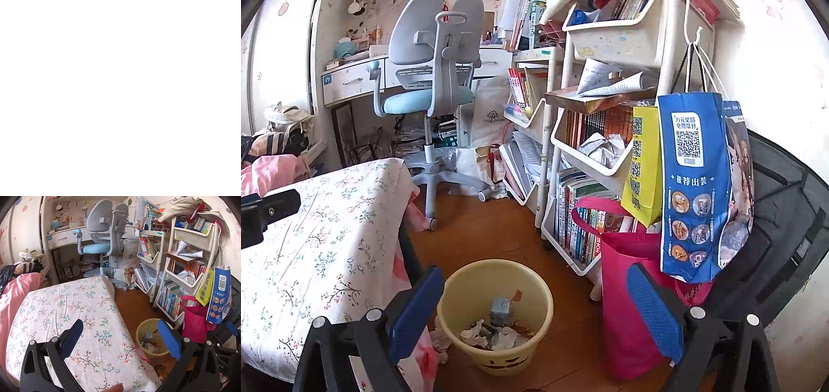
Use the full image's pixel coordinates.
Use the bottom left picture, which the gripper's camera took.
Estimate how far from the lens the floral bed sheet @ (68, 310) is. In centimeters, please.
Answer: around 29.5 centimeters
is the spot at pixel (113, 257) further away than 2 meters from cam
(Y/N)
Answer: N
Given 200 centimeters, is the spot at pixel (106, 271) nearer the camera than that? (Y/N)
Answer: Y
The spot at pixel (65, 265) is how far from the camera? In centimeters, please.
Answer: around 128.8 centimeters
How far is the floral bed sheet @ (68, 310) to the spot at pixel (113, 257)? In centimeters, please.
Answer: around 107.3 centimeters
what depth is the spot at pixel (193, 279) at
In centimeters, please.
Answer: around 43.2 centimeters
